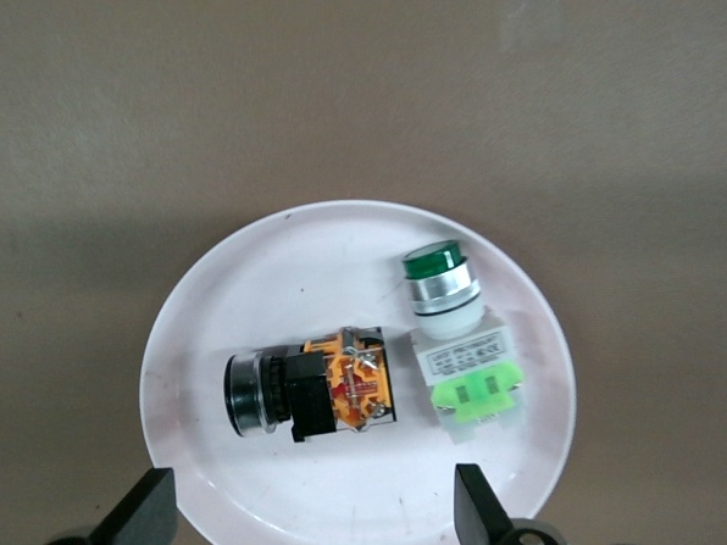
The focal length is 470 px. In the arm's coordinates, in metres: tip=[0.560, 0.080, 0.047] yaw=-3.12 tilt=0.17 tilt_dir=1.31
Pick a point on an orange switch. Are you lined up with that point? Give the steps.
Orange switch: at (320, 390)
Spot straight below the gripper: (325, 434)
Gap right in the image ≈ -0.002 m
Gap up in the image ≈ 0.019 m
Image right, in the arm's axes = (cos(yaw), sin(yaw)) = (cos(-3.12), sin(-3.12)) = (-1.000, -0.022)
Image up, in the arm's axes = (-sin(yaw), cos(yaw)) = (0.022, -1.000)
Move = gap right · image right + gap up · image up = -0.002 · (-1.000, -0.022) + 0.019 · (0.022, -1.000) = (0.002, -0.019) m
Goal = tip + move = (0.560, 0.080) + (0.002, -0.019) = (0.562, 0.061) m
Length of the move = √(0.002² + (-0.019)²) = 0.019 m
Lined up (within 0.02 m)? 0.019 < 0.02, so yes
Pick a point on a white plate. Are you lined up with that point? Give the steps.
White plate: at (259, 267)
Spot straight below the gripper: (325, 434)
Gap right in the image ≈ -0.029 m
Gap up in the image ≈ 0.064 m
Image right, in the arm's axes = (cos(yaw), sin(yaw)) = (cos(-3.12), sin(-3.12)) = (-1.000, -0.022)
Image up, in the arm's axes = (-sin(yaw), cos(yaw)) = (0.022, -1.000)
Move = gap right · image right + gap up · image up = -0.029 · (-1.000, -0.022) + 0.064 · (0.022, -1.000) = (0.030, -0.063) m
Goal = tip + move = (0.560, 0.080) + (0.030, -0.063) = (0.590, 0.017) m
Length of the move = √(0.030² + (-0.063)²) = 0.070 m
Lined up (within 0.02 m)? 0.070 ≥ 0.02, so no
